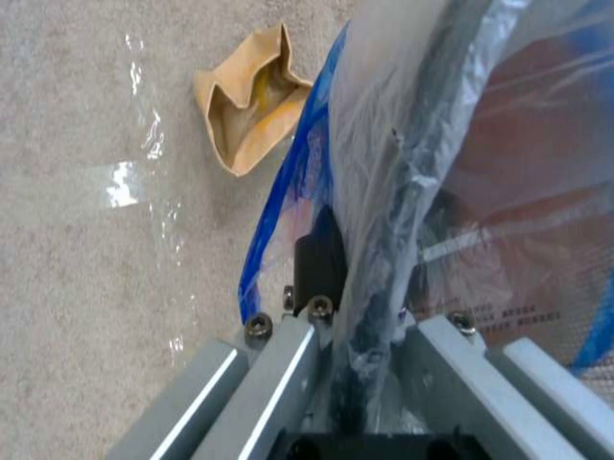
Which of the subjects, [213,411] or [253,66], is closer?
[213,411]

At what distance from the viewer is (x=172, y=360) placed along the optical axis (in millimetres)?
442

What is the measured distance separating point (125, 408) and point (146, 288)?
5.08 inches

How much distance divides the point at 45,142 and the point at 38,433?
11.07 inches

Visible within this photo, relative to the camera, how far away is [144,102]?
416 millimetres

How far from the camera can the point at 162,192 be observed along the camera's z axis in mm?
429

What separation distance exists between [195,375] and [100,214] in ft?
1.353

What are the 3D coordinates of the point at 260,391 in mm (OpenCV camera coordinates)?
(-11, 29, 73)

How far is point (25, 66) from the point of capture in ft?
1.236

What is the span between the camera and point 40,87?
1.255 ft

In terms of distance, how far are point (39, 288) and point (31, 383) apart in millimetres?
92

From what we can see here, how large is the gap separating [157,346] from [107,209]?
15.5 centimetres

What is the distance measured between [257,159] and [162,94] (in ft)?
0.493

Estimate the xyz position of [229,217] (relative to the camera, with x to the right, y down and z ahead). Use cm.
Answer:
(-11.2, -1.2, 45.7)

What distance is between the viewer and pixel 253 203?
0.466 meters

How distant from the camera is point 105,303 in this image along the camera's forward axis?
1.357 feet

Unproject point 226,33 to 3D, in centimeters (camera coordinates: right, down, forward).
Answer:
(-11.4, -20.8, 44.2)

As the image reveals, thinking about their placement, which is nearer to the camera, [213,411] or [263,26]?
[213,411]

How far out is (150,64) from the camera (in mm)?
417

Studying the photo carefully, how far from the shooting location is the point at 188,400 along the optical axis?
7.1 cm
